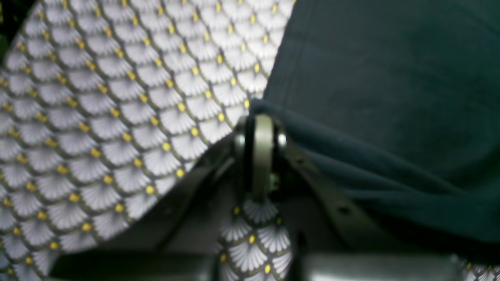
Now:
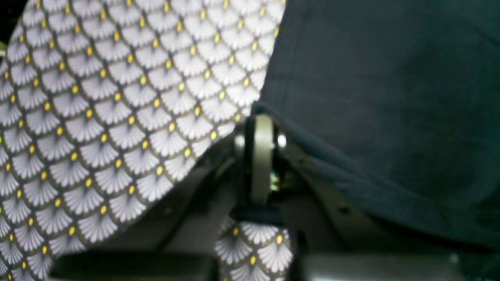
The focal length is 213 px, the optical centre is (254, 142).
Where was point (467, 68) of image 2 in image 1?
[469, 40]
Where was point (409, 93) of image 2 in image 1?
[415, 58]
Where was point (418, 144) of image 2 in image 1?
[422, 104]
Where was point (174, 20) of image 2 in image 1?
out of view
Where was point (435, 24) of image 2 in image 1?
out of view
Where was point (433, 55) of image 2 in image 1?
[438, 26]
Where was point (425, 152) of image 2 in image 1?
[429, 111]
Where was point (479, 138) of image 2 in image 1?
[479, 103]
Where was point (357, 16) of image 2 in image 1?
out of view
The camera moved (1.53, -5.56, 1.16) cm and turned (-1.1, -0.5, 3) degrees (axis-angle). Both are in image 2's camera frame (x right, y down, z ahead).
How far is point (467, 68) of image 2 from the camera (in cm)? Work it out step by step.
Same point in image 1: (469, 40)
Lens distortion: too large to triangulate
Depth by eye ≈ 22.2 cm
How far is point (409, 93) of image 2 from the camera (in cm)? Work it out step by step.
Same point in image 1: (415, 58)
Lens distortion: small
Without the rotation = (415, 58) rotated by (1.1, 0.5, -3) degrees = (414, 44)
Disparity in y = 44 − 93 = -49 px
Pixels from centre = 44 − 142 = -98 px
Depth = (focal length × move down − pixels from centre × move ahead) / disparity = (213 × (-5.56) − (-98) × 1.16) / (-49) = (-1184.28 − (-113.68)) / (-49) = -1070.6 / (-49) = 21.8 cm
